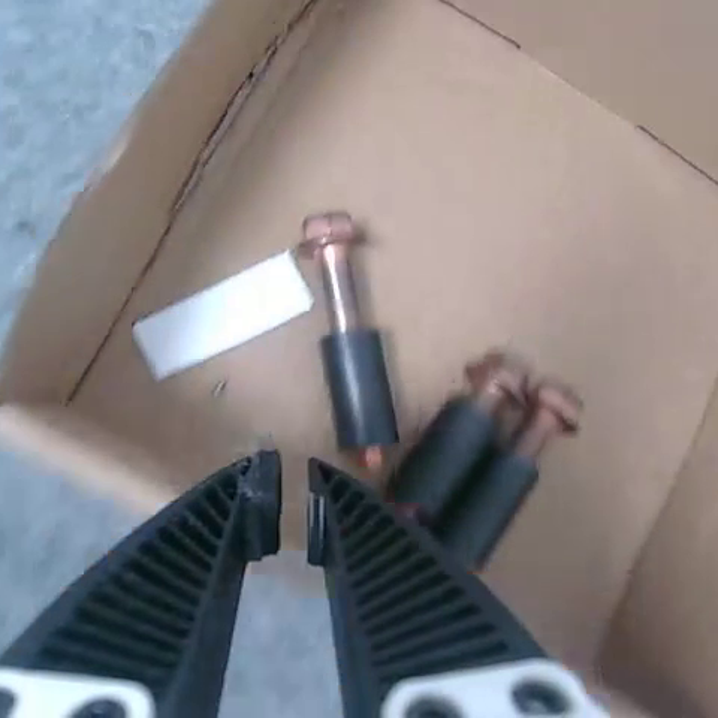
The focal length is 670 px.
**Question:** How long is the white label, as best you can tell? [mm] Reply in plain English.
**Answer:** Roughly 51 millimeters at its longest.

**Question:** What's the 3D distance the white label at (x=226, y=314) to the cardboard box at (x=563, y=210)? [mm] Reply in plain English.
**Answer:** Approximately 119 millimeters.

**Question:** width of the white label? [mm] Reply in plain English.
**Answer:** Roughly 19 millimeters.

**Question:** Checking: how far is the white label from my camera right now? [mm] Reply in plain English.
**Answer:** I'd say 199 millimeters.

**Question:** How far does the cardboard box lie from the point of view of this shot? [mm] Reply in plain English.
**Answer:** Somewhere near 228 millimeters.

